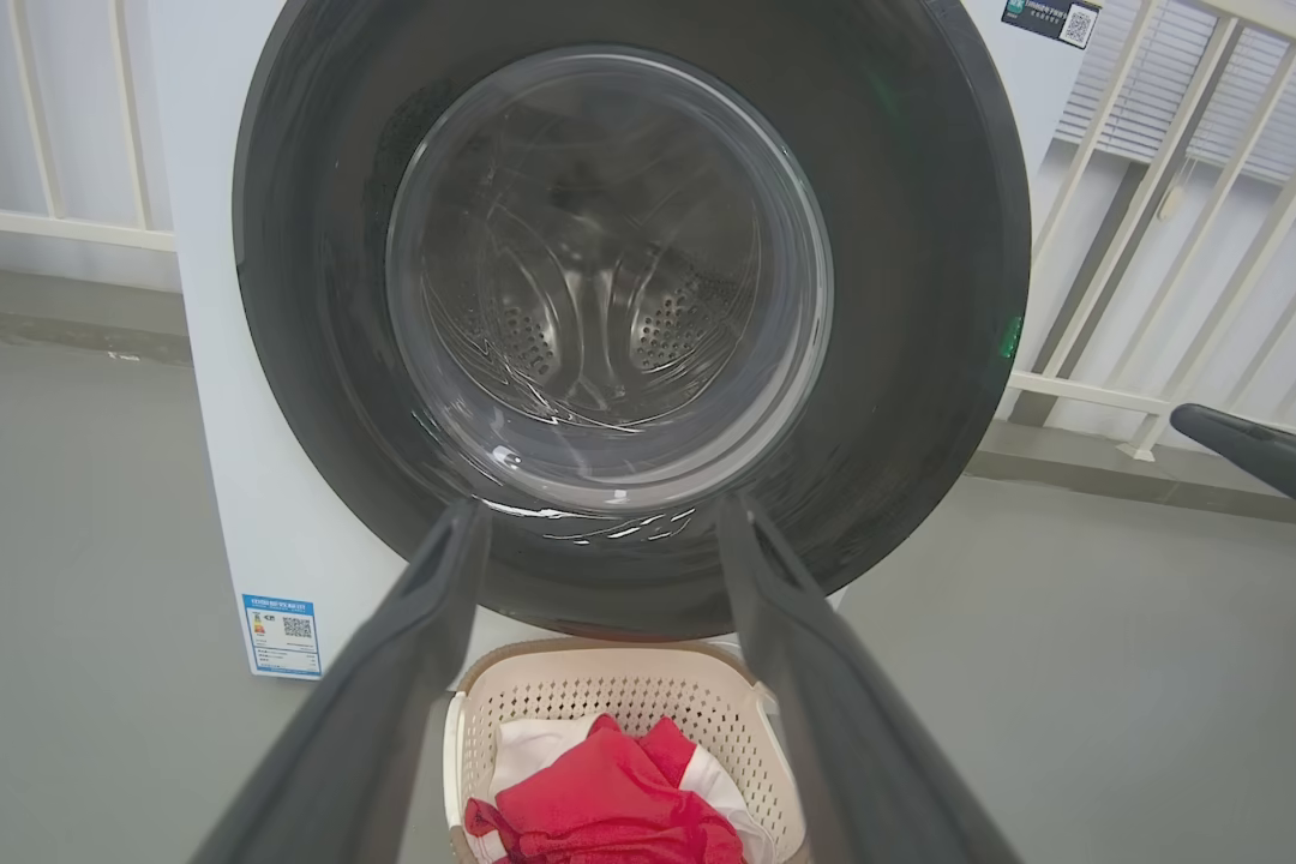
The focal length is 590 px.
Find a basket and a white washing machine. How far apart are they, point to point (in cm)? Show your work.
Basket: pixel (557, 679), depth ≈ 55.4 cm
White washing machine: pixel (605, 241), depth ≈ 43.0 cm
Difference across the image ≈ 37.9 cm
Depth difference = 55.4 - 43.0 = 12.4 cm
Total distance = √(difference across the image² + depth difference²) = √(37.9² + 12.4²) = 39.9 cm
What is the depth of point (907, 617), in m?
0.879
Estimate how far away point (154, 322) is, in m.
1.121
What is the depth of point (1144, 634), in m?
0.907
